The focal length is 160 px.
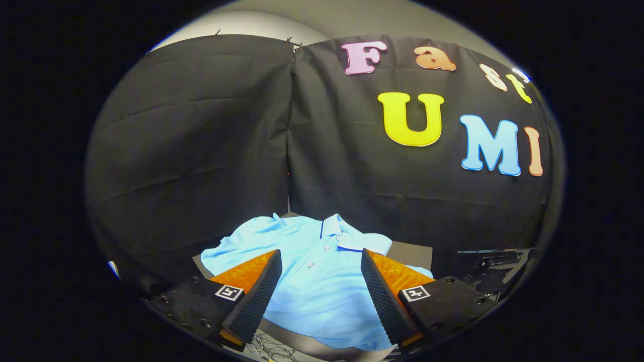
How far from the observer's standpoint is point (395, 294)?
0.229 feet

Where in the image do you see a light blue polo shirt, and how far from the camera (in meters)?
(314, 281), 0.181 meters

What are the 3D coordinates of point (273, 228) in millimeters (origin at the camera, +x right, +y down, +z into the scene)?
(-110, 97, 325)

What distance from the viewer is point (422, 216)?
698mm

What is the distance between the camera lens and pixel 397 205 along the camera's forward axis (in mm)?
755

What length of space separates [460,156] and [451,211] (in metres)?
0.30

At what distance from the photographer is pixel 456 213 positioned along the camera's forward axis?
1.958 feet

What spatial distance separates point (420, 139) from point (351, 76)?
1.736 feet

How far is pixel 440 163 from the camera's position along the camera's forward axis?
0.61m

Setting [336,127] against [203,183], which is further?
[336,127]

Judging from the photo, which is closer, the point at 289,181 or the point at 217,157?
the point at 217,157

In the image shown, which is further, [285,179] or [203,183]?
[285,179]

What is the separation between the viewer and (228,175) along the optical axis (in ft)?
2.06

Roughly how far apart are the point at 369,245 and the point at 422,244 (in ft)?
2.28

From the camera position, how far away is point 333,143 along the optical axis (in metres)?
0.79

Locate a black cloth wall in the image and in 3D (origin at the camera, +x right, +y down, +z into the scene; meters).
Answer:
(211, 151), at (-0.475, -0.175, 0.546)

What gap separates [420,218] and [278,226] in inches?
26.93

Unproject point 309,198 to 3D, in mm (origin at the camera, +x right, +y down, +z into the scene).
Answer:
(-90, 67, 878)

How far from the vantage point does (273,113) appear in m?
0.71
